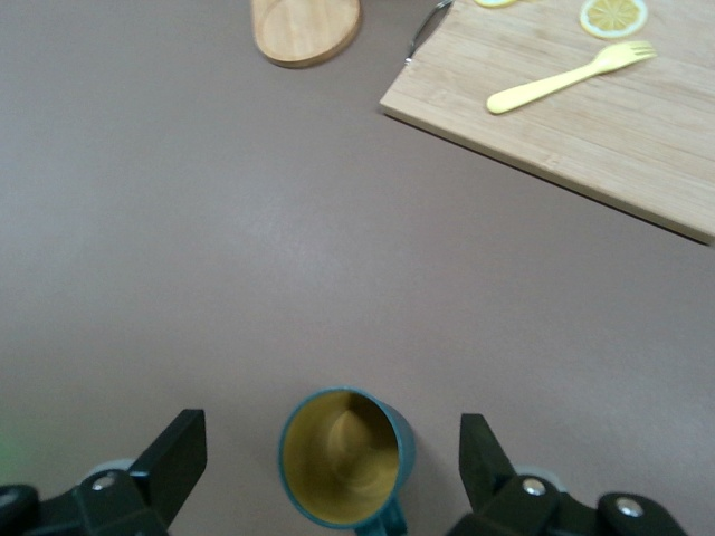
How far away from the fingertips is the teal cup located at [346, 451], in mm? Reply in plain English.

Distance from the claw tips to the teal cup located at [346, 451] is estimated at 212 millimeters.

